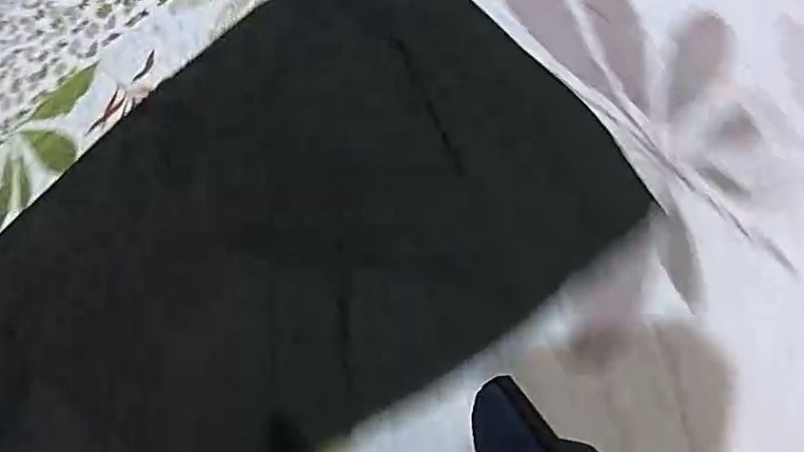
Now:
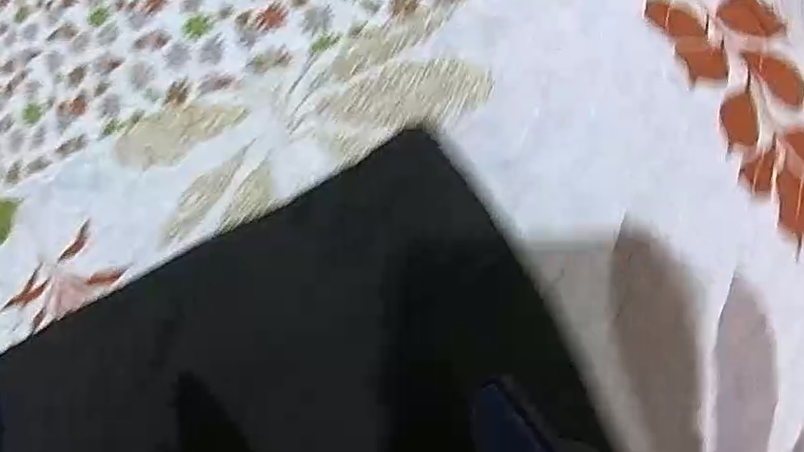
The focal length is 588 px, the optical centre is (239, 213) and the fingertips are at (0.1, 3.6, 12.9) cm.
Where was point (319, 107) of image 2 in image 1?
out of view
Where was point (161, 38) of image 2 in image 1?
out of view
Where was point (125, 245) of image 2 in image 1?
[180, 56]
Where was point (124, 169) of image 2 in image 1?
[176, 16]
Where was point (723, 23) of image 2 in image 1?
out of view
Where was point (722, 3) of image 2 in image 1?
out of view
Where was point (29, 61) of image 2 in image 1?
out of view
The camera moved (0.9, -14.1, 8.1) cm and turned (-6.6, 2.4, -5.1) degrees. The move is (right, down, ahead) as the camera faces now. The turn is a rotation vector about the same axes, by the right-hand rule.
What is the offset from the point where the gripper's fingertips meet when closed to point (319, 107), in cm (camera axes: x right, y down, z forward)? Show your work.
Same point in image 1: out of view, so can't triangulate
Depth by eye ≈ 20.4 cm
Right of the camera = (x - centre x) × depth / focal length = (319 - 239) × 20.4 / 588 = 2.8 cm
Down from the camera = (y - centre y) × depth / focal length = (107 - 213) × 20.4 / 588 = -3.7 cm
From the fingertips = (right, down, depth) - fingertips = (2.8, -3.7, 20.4) - (0.1, 3.6, 12.9) = (2.7, -7.3, 7.5) cm
Between the fingers? no
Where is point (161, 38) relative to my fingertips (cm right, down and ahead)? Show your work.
Same point in image 1: out of view, so can't triangulate
Depth by eye ≈ 25.1 cm
Right of the camera ≈ -3.5 cm
Down from the camera ≈ -7.8 cm
From the fingertips = (right, down, depth) - fingertips = (-3.5, -7.8, 25.1) - (0.1, 3.6, 12.9) = (-3.6, -11.4, 12.2) cm
Between the fingers? no
